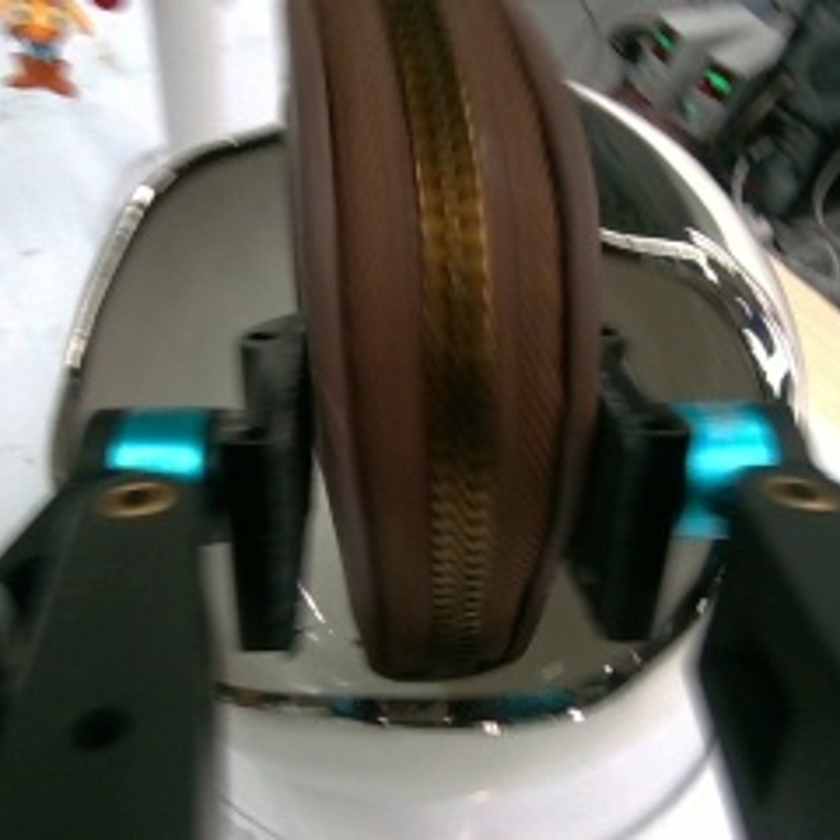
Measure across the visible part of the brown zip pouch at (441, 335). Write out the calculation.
True size ≈ 3.4 cm
Edges: (309, 344), (599, 326)
Size in pixels = √((599 - 309)² + (344 - 326)²) = 291 px
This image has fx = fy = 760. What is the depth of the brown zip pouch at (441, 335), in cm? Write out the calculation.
Depth = focal length × true size / size in pixels = 760 × 3.4 / 291 = 8.9 cm
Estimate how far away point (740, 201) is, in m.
1.395
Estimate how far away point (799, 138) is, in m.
1.274
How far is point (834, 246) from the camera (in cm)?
134.3
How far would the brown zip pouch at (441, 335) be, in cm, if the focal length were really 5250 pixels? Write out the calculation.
Depth = focal length × true size / size in pixels = 5250 × 3.4 / 291 = 61.3 cm
